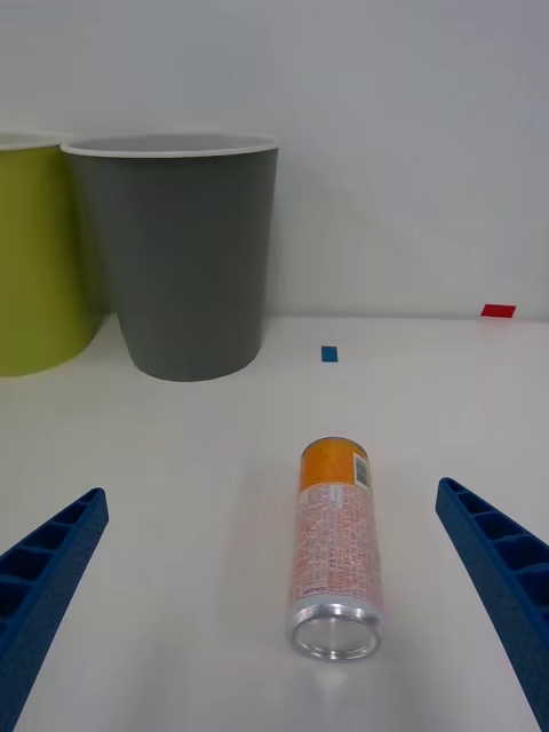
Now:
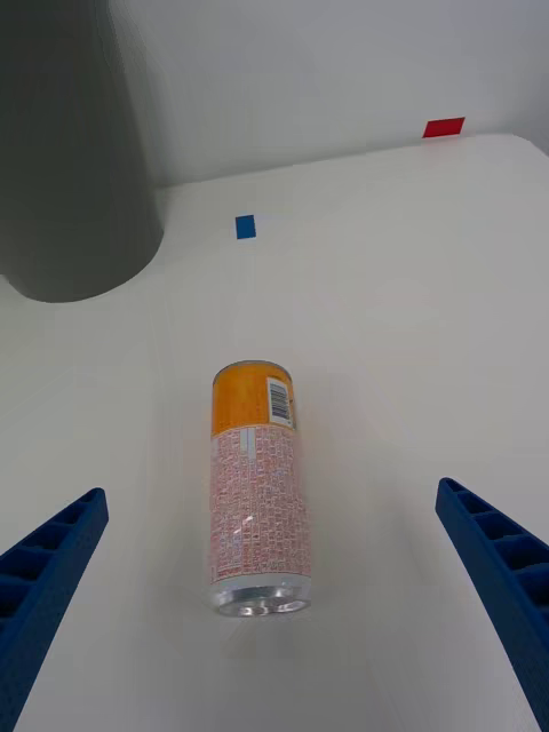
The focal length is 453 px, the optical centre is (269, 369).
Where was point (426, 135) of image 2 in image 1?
[483, 314]
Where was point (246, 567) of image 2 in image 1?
[331, 588]
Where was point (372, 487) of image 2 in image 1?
[434, 569]
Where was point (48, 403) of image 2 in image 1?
[150, 452]
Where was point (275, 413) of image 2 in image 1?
[358, 479]
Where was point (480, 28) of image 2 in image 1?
[530, 245]
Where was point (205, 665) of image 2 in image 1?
[269, 694]
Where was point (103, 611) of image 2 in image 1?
[178, 627]
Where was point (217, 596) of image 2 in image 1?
[302, 612]
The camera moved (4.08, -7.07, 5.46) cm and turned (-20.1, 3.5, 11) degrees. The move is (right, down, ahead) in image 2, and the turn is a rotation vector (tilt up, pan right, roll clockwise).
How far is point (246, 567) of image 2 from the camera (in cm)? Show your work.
Match in image 1: (331, 588)
Lens distortion: small
Without the rotation = (331, 588) rotated by (20.1, -3.5, -11) degrees = (321, 403)
Disparity in y = 403 - 567 = -164 px
Pixels from centre = 403 - 369 = 34 px
Depth = (focal length · move down - pixels from centre · move ahead) / disparity = (453 · (-7.07) - 34 · 5.46) / (-164) = (-3202.71 - 185.64) / (-164) = -3388.35 / (-164) = 20.7 cm
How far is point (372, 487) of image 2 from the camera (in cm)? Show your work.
Match in image 1: (434, 569)
Lens distortion: small
Without the rotation = (434, 569) rotated by (20.1, -3.5, -11) degrees = (410, 369)
Disparity in y = 369 - 487 = -118 px
Pixels from centre = 369 - 369 = 0 px
Depth = (focal length · move down - pixels from centre · move ahead) / disparity = (453 · (-7.07) - 0 · 5.46) / (-118) = (-3202.71 - 0) / (-118) = -3202.71 / (-118) = 27.1 cm
